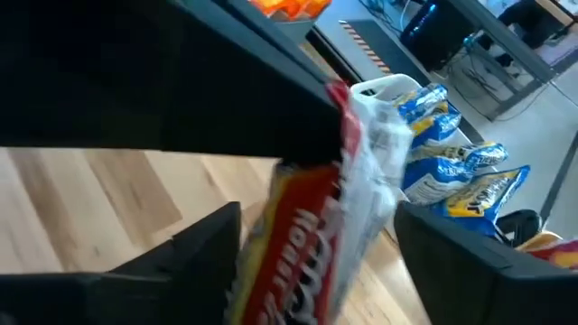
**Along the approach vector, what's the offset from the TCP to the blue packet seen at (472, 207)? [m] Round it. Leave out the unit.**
0.14

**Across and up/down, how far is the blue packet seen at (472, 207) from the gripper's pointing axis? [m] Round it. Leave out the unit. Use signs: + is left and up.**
(-0.15, -0.08)

